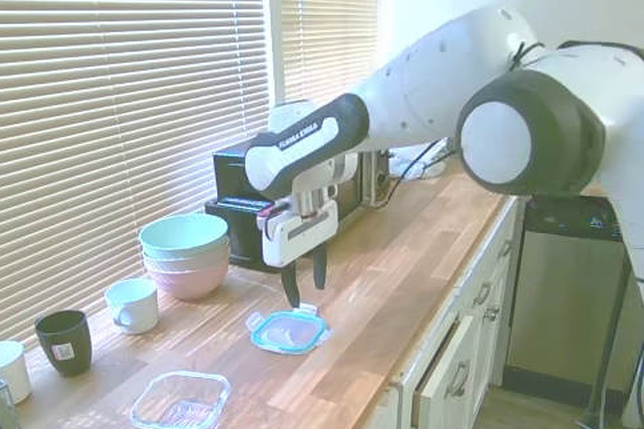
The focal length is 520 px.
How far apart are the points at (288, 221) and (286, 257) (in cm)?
6.0
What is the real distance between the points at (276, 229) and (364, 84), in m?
0.305
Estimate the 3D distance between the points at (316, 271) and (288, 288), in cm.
9.4
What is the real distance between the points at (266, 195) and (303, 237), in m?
0.171
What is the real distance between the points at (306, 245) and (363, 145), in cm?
32.3
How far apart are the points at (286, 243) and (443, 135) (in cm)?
34.9
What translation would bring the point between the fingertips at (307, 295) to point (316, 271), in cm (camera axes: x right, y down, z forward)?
1.9, -4.6, 1.7
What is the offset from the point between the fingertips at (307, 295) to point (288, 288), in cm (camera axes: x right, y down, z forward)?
-3.6, -1.3, -5.2
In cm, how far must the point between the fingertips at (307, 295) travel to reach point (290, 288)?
6.5
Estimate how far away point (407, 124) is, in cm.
57.5
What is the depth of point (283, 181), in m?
0.718
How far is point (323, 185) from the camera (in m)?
0.784
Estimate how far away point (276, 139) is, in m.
0.699
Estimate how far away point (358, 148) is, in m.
0.621
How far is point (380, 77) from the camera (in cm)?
58.0
